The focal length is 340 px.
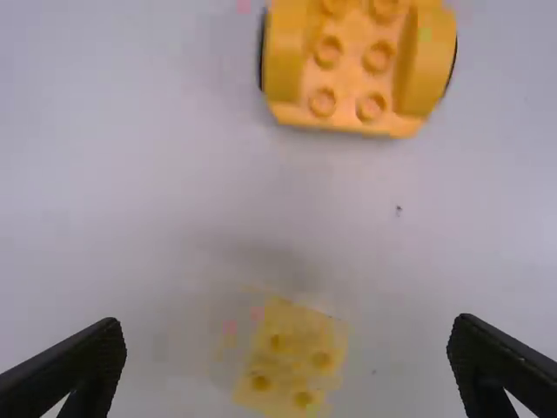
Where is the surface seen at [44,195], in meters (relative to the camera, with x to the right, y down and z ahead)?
(-0.098, -0.007, 0.137)

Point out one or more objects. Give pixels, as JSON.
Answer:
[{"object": "clear-and-yellow block", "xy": [296, 360]}]

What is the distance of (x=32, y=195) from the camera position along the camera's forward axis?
0.449 ft

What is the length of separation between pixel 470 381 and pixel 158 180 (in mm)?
122

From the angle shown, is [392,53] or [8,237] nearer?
[392,53]

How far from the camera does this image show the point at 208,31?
127 mm

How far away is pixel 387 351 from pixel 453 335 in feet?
0.17

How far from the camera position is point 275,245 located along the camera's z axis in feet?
0.45

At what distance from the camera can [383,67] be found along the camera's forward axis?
4.15 inches

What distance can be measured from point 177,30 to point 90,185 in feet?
0.23

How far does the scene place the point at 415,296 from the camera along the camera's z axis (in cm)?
13.6

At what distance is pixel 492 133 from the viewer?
0.419ft

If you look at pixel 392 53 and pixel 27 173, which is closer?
pixel 392 53

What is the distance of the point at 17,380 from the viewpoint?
6.1 centimetres

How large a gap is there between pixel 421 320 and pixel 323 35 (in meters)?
0.11

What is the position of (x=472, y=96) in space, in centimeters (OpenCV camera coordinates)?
(7.0, -4.4, 12.6)

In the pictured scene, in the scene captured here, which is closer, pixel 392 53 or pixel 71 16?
pixel 392 53

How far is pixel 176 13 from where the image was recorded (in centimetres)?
12.6
